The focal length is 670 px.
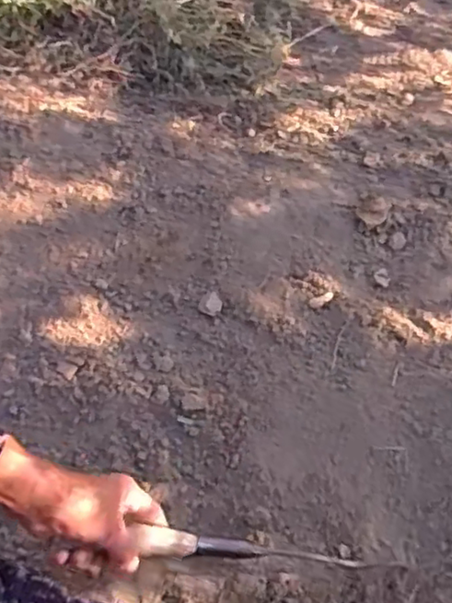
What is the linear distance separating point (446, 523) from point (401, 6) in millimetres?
1498

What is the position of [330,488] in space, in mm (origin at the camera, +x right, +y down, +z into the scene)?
(126, 223, 839)

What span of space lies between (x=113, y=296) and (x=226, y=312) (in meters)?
0.173

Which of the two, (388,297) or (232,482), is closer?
(232,482)

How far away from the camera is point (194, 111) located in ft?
4.521

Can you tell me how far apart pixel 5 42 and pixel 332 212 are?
0.893 meters

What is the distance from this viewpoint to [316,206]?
1.171 meters

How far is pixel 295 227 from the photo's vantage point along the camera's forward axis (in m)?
1.129

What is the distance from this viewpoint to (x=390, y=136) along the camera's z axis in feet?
4.487

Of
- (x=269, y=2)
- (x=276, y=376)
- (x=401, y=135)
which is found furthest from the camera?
(x=269, y=2)

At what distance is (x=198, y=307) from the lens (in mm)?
1008

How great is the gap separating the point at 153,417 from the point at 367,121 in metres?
0.832

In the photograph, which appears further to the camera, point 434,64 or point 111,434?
point 434,64

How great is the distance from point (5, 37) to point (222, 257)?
2.810 feet

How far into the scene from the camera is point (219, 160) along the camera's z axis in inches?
49.27

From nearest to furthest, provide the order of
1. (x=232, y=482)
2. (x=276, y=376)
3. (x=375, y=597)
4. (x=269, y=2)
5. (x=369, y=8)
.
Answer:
(x=375, y=597), (x=232, y=482), (x=276, y=376), (x=269, y=2), (x=369, y=8)

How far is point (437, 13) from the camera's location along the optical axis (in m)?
1.805

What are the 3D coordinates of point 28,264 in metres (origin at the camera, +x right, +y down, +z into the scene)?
(-0.305, -0.059, 1.061)

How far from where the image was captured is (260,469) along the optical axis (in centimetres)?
85.0

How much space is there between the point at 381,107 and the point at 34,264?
834 mm

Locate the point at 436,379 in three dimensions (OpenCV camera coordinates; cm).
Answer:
(29.3, 10.8, 94.1)

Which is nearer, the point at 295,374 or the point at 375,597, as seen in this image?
the point at 375,597

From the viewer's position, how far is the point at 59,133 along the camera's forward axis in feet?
4.105
